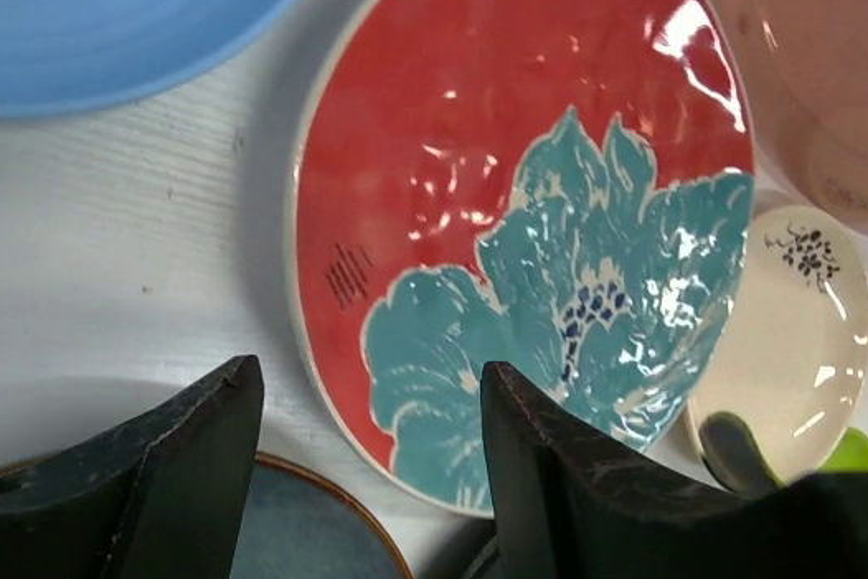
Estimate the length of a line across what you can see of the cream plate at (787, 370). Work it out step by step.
Actual size ≈ 12.6 cm
Edge pixels: (757, 443), (836, 221)
Size in pixels = √((836 - 757)² + (443 - 221)²) = 236 px
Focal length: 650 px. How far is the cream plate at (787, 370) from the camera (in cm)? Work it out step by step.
Distance from the camera = focal length × actual size / size in pixels = 650 × 12.6 / 236 = 34.7 cm
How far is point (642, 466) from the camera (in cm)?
8.6
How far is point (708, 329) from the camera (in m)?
0.288
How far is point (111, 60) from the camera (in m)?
0.162
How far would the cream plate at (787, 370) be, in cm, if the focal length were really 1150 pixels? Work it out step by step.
Distance from the camera = focal length × actual size / size in pixels = 1150 × 12.6 / 236 = 61.4 cm
